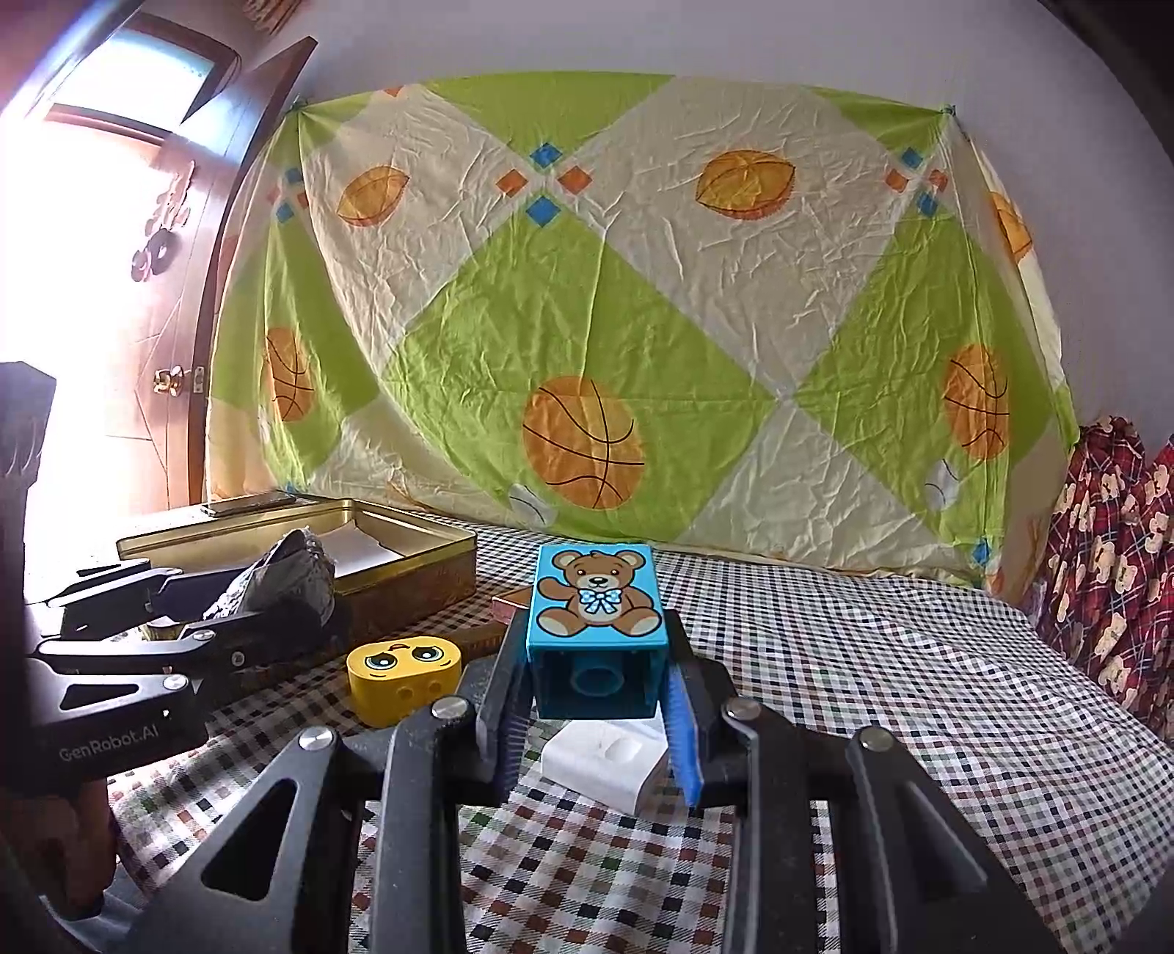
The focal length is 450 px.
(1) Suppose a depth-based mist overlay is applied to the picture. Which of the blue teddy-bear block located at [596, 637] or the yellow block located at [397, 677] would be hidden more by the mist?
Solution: the yellow block
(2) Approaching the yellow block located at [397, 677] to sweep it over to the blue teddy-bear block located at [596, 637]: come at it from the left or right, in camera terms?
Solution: left
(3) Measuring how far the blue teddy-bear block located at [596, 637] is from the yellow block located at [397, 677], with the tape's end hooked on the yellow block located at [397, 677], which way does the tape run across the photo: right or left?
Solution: right
